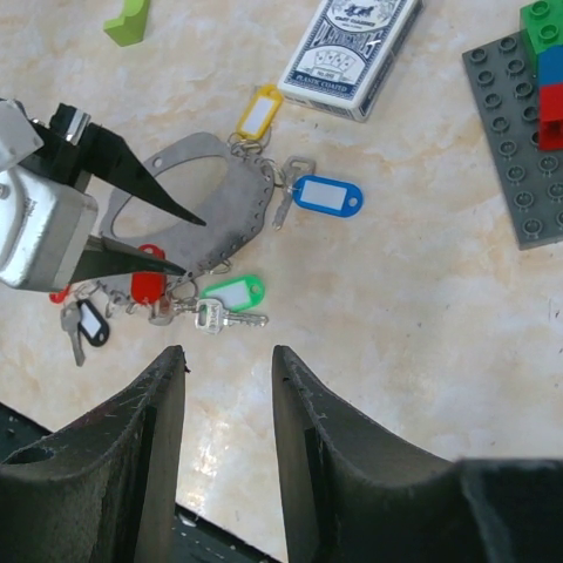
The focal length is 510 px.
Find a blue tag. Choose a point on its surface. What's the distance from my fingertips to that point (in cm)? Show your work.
Where the fingertips would meet: at (228, 355), depth ≈ 14.9 cm
Blue tag: at (330, 196), depth ≈ 33.2 cm
Forward = object depth - fingertip depth = 33.2 - 14.9 = 18.3 cm
Right of the fingertips ≈ 6.2 cm
Down from the fingertips ≈ -7.8 cm
Distance = sqrt(forward^2 + right^2 + down^2) = sqrt(18.3^2 + 6.2^2 + (-7.8)^2) = 20.8 cm
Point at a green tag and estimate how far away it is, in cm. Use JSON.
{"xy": [239, 292], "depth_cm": 34.8}
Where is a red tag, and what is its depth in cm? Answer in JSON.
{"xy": [147, 286], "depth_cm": 36.7}
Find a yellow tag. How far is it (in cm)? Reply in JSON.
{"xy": [257, 117], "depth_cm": 37.5}
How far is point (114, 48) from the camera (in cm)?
47.3
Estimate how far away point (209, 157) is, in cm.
39.0
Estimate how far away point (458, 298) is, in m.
0.284
